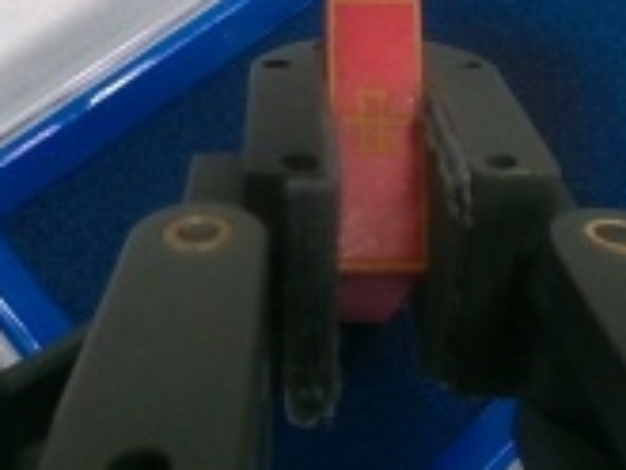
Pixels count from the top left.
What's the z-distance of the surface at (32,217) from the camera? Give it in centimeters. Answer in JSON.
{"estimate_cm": 11.9}
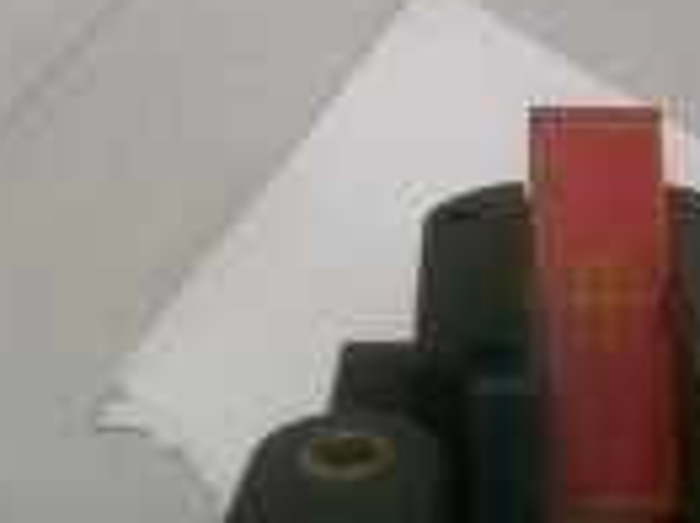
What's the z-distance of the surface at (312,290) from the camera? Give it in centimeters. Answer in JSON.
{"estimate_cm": 18.8}
